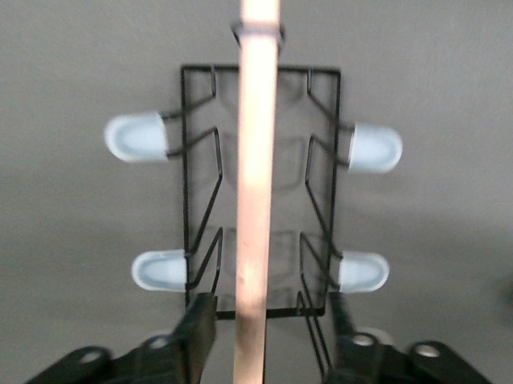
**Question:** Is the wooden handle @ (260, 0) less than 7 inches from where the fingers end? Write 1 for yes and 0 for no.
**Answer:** 1

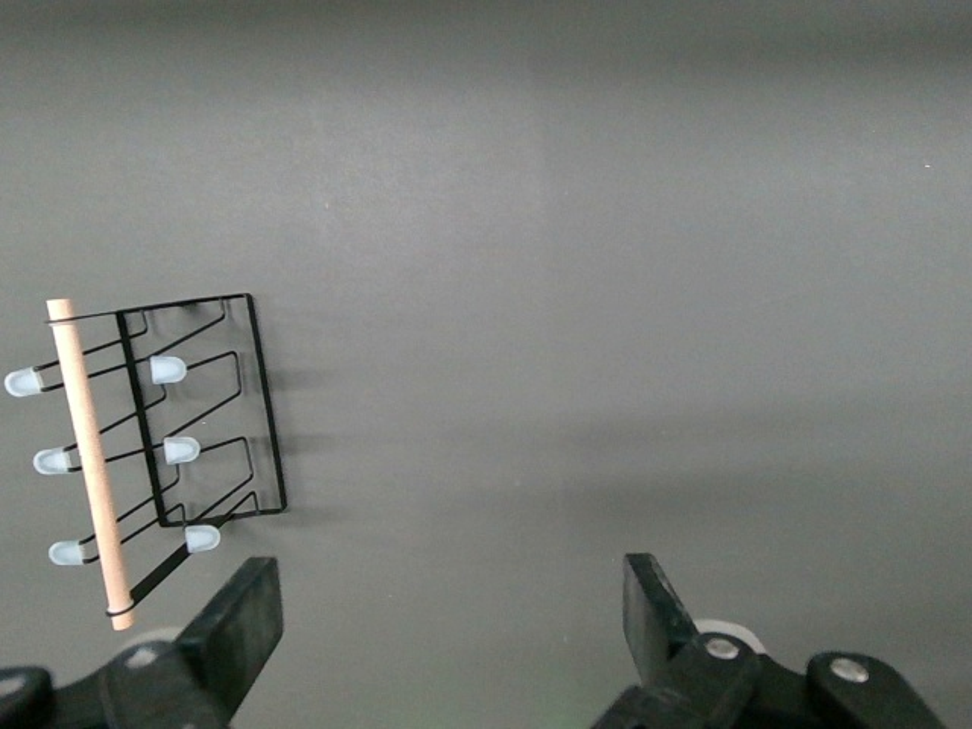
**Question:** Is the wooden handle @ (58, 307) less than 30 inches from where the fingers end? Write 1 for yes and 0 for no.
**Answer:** 1

